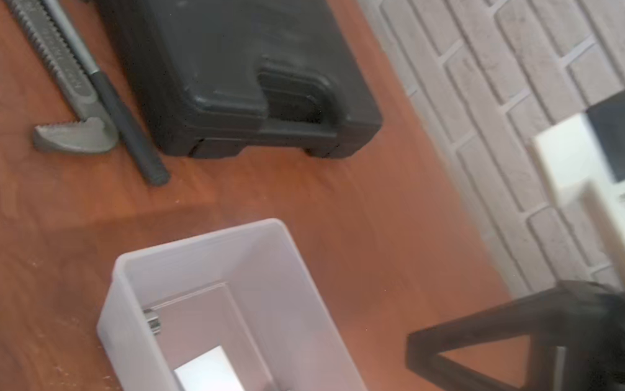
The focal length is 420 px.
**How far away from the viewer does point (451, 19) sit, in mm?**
695 mm

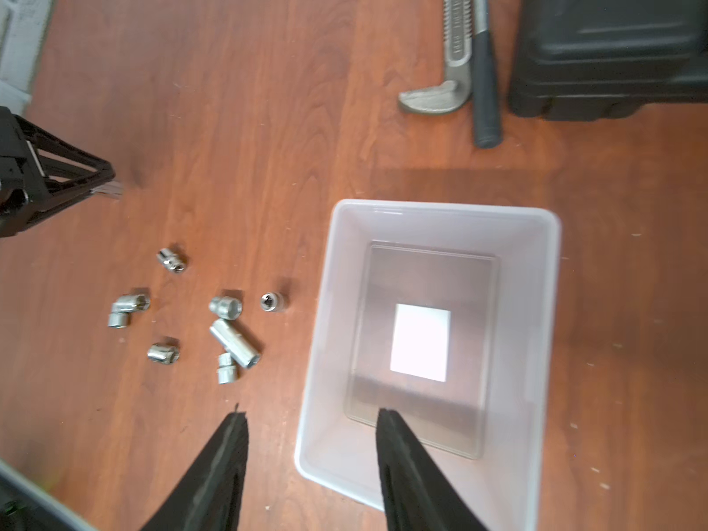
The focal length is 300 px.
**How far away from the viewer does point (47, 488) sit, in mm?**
288 mm

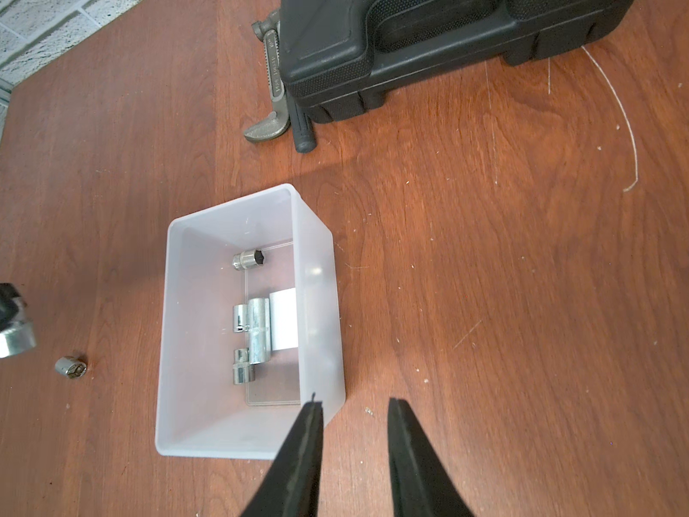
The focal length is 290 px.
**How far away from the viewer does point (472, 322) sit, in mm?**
195 mm

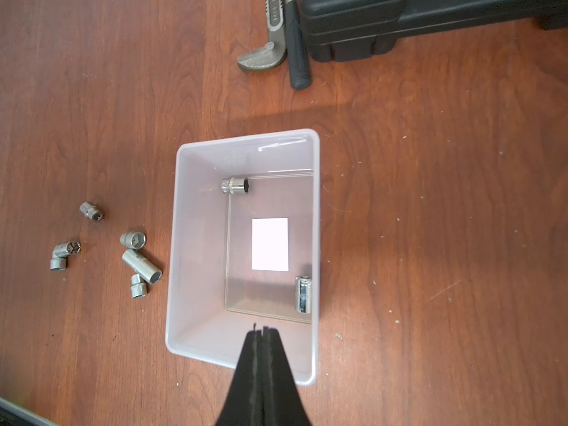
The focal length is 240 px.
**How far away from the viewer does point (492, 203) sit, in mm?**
192 mm

